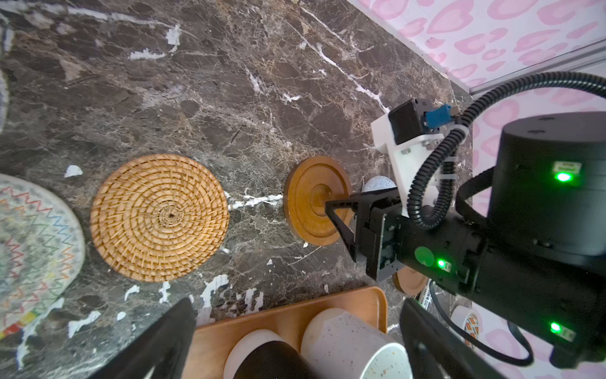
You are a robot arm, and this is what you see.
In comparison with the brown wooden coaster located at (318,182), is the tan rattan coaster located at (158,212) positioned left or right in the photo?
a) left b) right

a

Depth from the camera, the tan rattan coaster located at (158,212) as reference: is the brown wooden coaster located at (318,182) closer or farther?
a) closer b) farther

b

